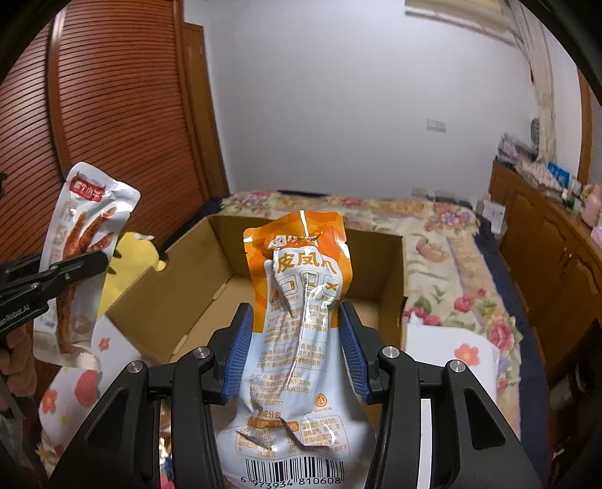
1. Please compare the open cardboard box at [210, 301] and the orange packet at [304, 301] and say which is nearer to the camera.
the orange packet
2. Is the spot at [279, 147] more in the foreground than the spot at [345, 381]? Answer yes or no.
no
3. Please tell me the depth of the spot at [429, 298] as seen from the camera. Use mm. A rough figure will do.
roughly 638 mm
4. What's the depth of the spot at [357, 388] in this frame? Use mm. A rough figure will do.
roughly 68 mm
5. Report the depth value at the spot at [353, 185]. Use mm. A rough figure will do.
roughly 1940 mm
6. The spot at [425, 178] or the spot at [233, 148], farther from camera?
the spot at [233, 148]
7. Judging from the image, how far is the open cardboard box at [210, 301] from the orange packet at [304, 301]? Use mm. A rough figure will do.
roughly 315 mm
